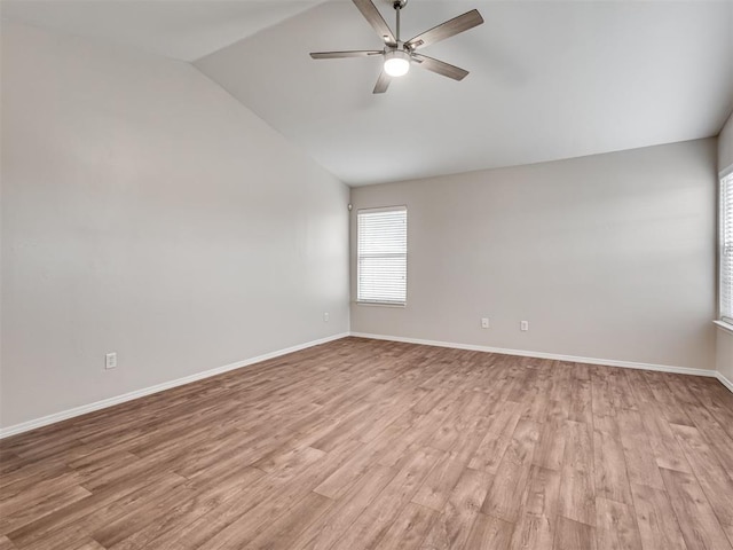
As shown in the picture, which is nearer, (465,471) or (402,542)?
(402,542)

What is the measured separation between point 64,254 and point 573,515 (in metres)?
3.74

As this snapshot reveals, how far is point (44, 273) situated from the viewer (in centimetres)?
263

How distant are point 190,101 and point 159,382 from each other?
282 centimetres

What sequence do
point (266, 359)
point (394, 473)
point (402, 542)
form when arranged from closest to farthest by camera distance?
1. point (402, 542)
2. point (394, 473)
3. point (266, 359)

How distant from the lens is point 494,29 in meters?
2.71

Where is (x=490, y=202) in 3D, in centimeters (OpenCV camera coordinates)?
(174, -102, 491)

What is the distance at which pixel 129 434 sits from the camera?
8.18 ft

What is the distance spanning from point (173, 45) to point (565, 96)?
3.66 metres

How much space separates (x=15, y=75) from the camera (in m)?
2.49

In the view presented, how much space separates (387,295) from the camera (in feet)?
18.9

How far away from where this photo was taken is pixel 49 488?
1879 millimetres

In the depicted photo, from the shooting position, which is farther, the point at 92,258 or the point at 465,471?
the point at 92,258

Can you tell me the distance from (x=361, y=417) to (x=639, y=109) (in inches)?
153

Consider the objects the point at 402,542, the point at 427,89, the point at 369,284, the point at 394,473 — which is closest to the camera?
the point at 402,542

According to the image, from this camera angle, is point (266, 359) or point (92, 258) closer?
point (92, 258)

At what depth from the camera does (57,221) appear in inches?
107

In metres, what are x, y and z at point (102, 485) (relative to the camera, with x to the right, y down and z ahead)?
(-1.44, 1.14, 1.91)

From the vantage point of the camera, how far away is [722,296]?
3625 mm

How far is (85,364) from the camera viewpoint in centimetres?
285

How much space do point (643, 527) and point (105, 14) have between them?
4.58 m

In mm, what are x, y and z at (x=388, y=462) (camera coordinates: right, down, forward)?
(136, 1144, 2143)

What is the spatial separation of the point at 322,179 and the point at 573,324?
4014mm
